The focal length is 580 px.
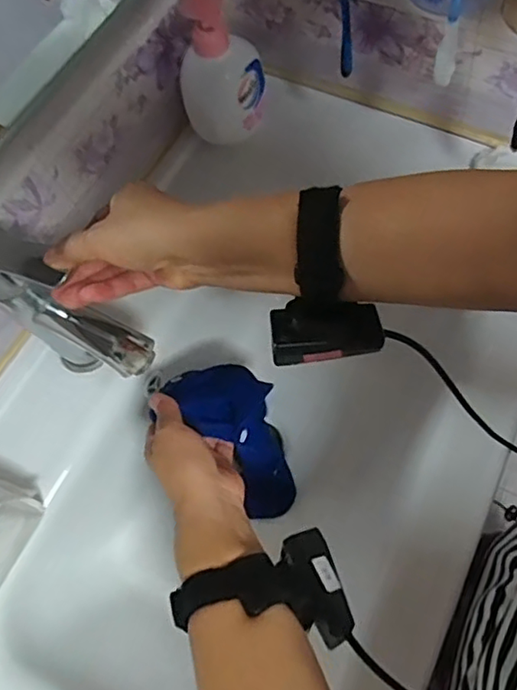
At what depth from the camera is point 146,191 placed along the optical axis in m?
0.382

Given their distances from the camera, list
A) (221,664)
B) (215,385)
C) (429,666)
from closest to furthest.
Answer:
(221,664)
(429,666)
(215,385)

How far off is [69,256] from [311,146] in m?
0.410

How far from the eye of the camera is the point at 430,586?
0.501 metres

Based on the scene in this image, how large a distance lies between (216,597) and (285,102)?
56.4cm

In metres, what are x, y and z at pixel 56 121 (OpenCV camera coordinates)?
(-0.179, -0.205, 0.542)

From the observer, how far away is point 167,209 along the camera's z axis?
1.162ft

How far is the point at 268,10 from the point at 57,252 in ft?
1.426

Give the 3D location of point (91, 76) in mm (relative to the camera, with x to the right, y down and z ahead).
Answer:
(-152, -252, 548)

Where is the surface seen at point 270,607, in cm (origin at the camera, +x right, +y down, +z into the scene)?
(1.0, 15.3, 35.7)

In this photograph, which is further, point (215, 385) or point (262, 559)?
point (215, 385)

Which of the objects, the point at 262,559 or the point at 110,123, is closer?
the point at 262,559

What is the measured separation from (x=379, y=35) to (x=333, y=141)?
0.135 meters

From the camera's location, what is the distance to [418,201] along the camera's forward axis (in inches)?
11.44

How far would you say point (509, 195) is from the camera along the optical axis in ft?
0.874

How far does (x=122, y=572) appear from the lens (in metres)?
0.657

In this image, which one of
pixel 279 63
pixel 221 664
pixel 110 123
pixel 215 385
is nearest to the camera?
pixel 221 664

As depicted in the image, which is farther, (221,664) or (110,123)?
(110,123)

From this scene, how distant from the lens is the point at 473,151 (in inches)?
25.19

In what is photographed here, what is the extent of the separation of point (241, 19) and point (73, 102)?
259mm

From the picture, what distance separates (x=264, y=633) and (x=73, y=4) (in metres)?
0.819

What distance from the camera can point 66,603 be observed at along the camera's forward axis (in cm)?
60.0

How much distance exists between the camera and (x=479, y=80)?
0.576 m
